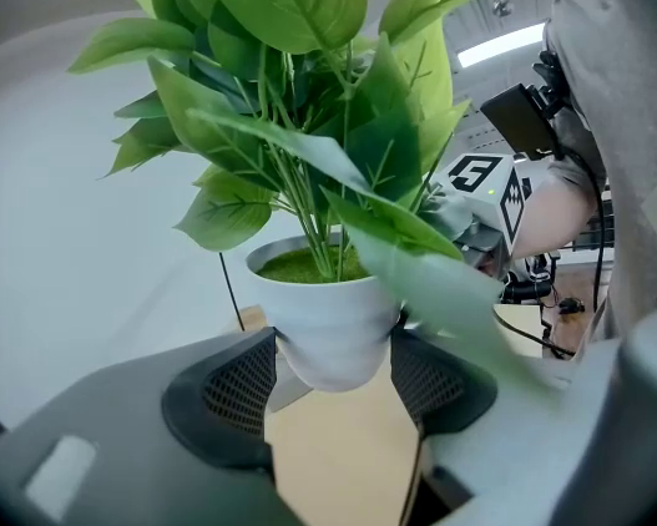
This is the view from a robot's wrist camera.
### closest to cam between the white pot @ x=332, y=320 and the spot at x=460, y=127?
The white pot @ x=332, y=320

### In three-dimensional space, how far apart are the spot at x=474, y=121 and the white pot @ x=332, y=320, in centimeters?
529.2 cm

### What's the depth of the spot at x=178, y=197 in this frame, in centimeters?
61.7 cm

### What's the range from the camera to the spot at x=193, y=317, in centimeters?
66.8 cm

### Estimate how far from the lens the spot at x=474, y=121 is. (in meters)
2.858 m

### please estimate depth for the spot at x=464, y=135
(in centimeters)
316.4 cm

